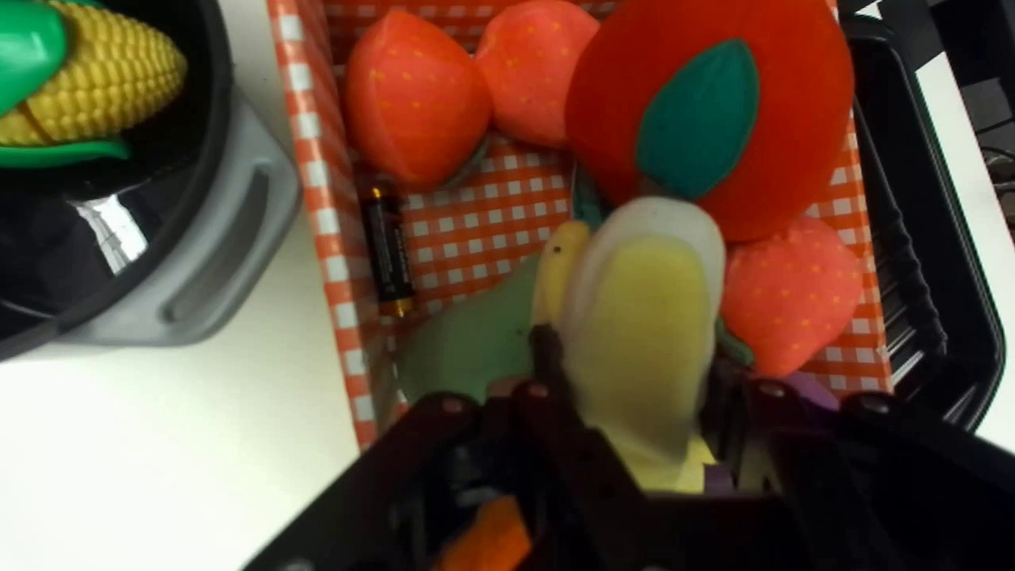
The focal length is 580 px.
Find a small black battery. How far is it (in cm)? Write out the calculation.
Location: (388, 254)
Edges: (376, 179), (399, 318)
Size in pixels = sqrt((399 - 376)^2 + (318 - 179)^2) = 141 px
Physical size ≈ 4.9 cm
Distance from the camera = focal length * physical size / size in pixels = 580 * 4.9 / 141 = 20.2 cm
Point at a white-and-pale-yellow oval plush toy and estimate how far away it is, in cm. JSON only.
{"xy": [646, 325], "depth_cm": 14.0}
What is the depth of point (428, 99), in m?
0.18
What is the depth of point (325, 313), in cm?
22.2
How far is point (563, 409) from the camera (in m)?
0.12
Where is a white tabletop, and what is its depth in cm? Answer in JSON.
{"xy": [191, 460], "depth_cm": 20.3}
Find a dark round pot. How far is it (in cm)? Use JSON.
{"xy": [210, 167], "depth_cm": 13.9}
